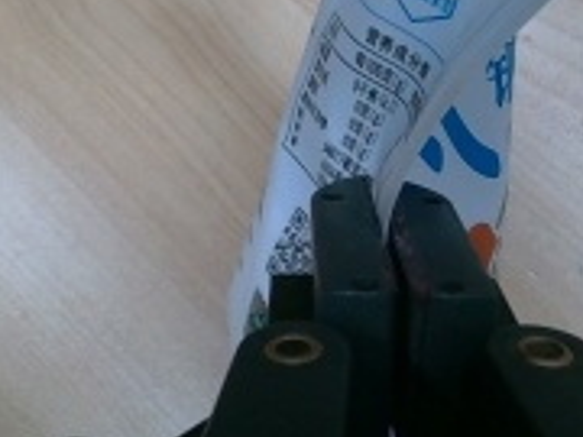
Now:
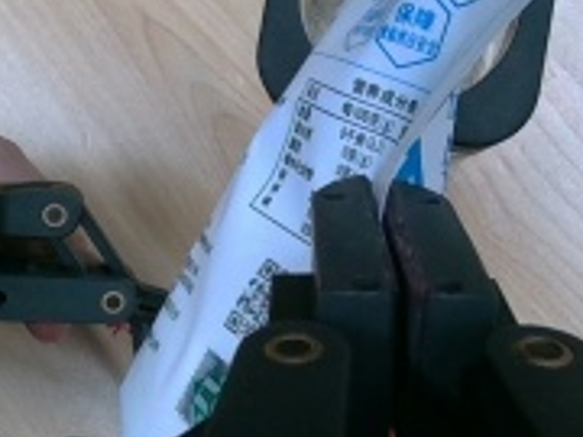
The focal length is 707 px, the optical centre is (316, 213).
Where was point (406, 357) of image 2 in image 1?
on the gripper
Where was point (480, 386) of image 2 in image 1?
on the gripper
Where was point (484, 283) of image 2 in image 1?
on the gripper
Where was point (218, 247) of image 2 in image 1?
moved
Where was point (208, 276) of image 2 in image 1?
moved
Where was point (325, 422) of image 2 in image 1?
on the gripper
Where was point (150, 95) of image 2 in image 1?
out of view
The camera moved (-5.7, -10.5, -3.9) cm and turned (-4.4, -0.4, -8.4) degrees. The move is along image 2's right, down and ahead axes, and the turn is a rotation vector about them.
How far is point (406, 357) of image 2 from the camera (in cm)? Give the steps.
Same point in image 1: it moves with the camera, so can't triangulate
Depth ~ 8.2 cm
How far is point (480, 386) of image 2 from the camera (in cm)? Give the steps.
Same point in image 1: it moves with the camera, so can't triangulate
Depth ~ 7.4 cm
